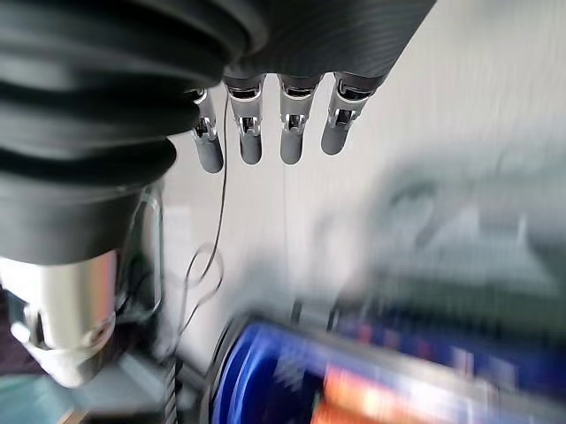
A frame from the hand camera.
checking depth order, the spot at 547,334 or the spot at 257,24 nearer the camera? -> the spot at 257,24
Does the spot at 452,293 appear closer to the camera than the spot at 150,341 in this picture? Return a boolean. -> true
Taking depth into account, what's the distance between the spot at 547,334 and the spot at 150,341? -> 45.8 inches
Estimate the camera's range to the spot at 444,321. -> 18.3 inches
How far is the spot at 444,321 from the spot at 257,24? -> 21.1 inches
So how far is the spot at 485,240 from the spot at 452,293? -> 3.9 inches
